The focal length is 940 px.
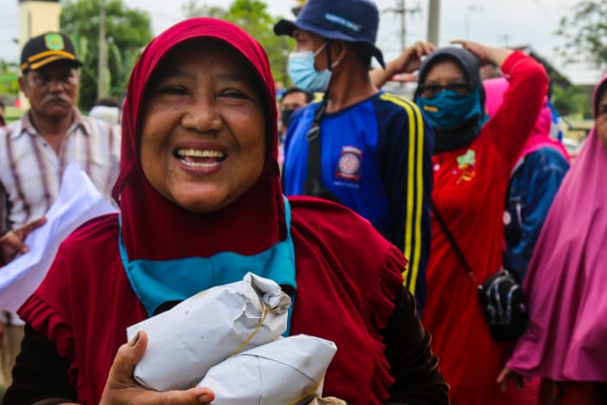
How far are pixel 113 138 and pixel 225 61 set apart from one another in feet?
10.8

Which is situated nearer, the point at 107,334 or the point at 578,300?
the point at 107,334

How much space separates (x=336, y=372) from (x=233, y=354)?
0.30 m

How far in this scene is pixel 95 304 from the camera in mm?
1519

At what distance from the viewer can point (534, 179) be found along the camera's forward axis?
4.64 meters

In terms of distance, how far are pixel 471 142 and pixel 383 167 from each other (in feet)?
2.81

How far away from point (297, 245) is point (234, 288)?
0.35 meters

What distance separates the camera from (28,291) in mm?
3096

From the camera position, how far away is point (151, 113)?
1595 millimetres

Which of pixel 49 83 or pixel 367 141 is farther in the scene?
pixel 49 83

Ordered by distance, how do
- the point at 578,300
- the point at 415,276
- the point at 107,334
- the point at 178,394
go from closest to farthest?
the point at 178,394
the point at 107,334
the point at 415,276
the point at 578,300

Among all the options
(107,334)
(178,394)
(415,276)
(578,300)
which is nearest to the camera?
(178,394)

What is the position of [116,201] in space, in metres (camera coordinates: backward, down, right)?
(-1.70, 0.00, -0.34)

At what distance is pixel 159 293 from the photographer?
58.5 inches

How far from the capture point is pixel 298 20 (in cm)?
372

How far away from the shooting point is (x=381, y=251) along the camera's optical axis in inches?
66.6

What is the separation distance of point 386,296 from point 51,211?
1.97 m

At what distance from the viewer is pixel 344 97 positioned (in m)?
3.64

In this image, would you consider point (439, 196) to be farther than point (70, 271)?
Yes

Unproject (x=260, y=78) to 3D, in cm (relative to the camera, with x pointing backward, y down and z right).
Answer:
(-160, -21, -7)

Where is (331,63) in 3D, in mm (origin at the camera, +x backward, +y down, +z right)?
(-3620, -523, 102)

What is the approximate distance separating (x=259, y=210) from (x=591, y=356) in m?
2.52

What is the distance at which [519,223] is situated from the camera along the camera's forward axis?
457 cm
